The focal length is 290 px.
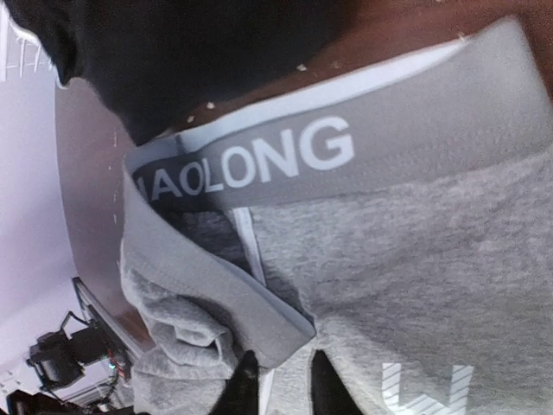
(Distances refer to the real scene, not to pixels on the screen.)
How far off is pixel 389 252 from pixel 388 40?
6.9cm

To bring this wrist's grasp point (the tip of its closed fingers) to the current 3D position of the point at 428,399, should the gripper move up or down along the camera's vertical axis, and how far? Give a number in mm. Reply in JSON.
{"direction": "down", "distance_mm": 22}

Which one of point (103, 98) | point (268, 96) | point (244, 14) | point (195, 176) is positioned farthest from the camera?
point (195, 176)

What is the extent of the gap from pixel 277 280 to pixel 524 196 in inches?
4.03

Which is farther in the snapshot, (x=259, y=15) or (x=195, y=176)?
(x=195, y=176)

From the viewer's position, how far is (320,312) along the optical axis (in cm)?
11.6

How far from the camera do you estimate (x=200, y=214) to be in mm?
149

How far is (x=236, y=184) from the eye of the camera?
13.2cm

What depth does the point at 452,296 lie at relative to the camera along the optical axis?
8.0 centimetres

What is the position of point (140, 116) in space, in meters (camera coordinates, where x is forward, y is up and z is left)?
(0.102, 0.035, 0.055)

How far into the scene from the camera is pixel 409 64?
3.01 inches

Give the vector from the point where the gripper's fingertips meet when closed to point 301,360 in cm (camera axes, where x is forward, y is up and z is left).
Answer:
(3.7, -2.1, -0.9)

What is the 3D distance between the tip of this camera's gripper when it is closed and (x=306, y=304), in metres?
0.032

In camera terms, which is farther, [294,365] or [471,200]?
[294,365]

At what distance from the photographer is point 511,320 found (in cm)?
6.8

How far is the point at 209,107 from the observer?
0.447 ft

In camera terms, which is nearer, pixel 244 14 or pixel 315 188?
pixel 244 14

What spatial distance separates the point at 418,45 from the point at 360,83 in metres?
0.023

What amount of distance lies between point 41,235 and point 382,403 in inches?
25.88

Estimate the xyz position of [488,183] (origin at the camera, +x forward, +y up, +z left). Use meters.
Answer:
(0.069, 0.006, -0.059)

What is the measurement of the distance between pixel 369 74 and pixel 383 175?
0.033m

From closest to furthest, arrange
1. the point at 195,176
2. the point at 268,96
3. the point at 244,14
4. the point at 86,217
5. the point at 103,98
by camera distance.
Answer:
the point at 244,14 < the point at 103,98 < the point at 268,96 < the point at 195,176 < the point at 86,217

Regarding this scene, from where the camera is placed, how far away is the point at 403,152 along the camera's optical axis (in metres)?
0.084

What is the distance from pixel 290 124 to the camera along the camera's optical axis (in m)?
0.108

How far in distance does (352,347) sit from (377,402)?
0.032 metres

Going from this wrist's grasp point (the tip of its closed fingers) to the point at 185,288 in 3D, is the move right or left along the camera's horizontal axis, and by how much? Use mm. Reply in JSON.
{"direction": "left", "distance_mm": 43}

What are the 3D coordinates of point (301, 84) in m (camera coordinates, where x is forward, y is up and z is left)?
(0.102, 0.044, -0.008)
